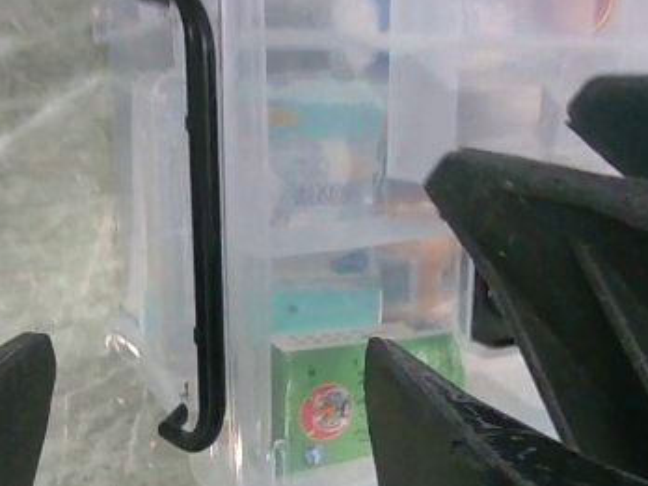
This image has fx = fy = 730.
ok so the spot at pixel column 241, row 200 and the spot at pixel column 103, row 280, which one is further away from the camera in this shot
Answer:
the spot at pixel column 103, row 280
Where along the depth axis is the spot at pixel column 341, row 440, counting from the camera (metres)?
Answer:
0.188 meters
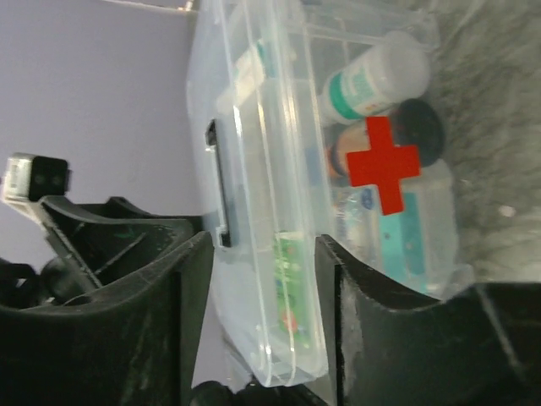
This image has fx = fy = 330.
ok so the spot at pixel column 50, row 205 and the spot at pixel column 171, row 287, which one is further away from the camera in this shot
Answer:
the spot at pixel column 50, row 205
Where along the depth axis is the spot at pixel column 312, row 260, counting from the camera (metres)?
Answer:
0.107 meters
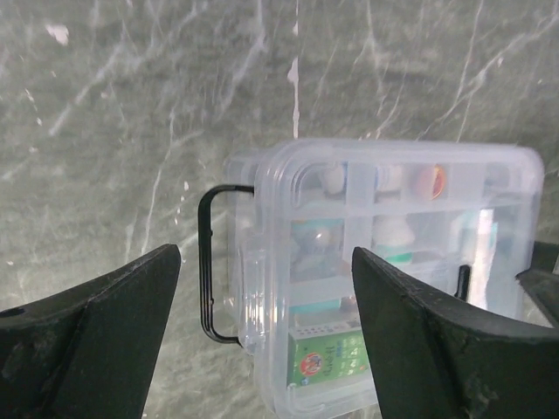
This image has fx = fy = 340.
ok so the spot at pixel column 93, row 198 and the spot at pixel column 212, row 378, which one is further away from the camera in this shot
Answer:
the spot at pixel column 212, row 378
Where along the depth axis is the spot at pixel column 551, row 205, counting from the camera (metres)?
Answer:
0.473 meters
